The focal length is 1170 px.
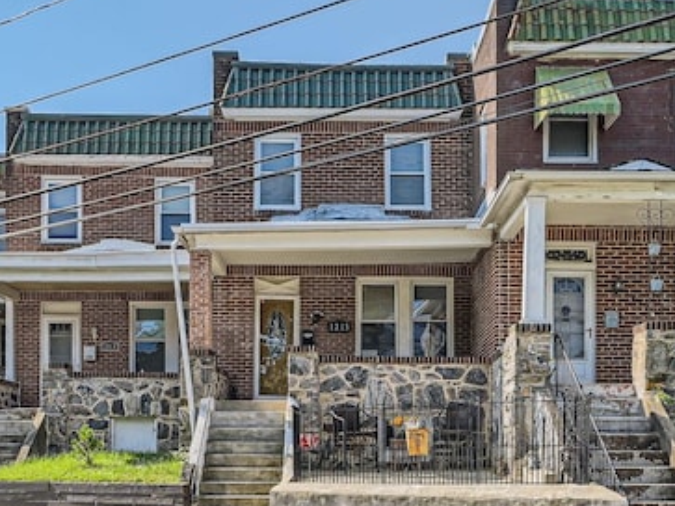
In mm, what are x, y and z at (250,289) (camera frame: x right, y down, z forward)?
(-1562, 650, 20916)

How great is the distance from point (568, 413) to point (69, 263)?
1110 cm

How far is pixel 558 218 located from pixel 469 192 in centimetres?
468

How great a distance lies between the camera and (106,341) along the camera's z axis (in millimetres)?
24070

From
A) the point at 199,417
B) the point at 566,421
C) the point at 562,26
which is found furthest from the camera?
the point at 562,26

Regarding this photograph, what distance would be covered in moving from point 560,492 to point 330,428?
5883 millimetres

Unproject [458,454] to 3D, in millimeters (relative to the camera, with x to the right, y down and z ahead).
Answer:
(1677, 2797, 16089)

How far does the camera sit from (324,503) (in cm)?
1251

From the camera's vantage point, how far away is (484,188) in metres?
20.7

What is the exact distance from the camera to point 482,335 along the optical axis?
63.3 ft

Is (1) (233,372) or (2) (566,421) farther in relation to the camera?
(1) (233,372)

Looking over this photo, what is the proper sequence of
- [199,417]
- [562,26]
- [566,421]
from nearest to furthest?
1. [566,421]
2. [199,417]
3. [562,26]

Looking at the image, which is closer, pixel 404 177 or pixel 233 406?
pixel 233 406

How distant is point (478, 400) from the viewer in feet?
56.7

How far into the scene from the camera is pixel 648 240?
1837cm

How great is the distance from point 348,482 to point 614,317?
6382 mm

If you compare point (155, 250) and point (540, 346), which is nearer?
point (540, 346)

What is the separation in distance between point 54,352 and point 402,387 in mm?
9935

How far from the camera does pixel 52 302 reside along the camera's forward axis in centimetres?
2434

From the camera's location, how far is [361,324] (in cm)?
2082

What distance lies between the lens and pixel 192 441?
15.9 meters

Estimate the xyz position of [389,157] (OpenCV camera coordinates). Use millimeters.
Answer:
(995, -1824, 22414)

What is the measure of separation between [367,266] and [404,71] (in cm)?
482
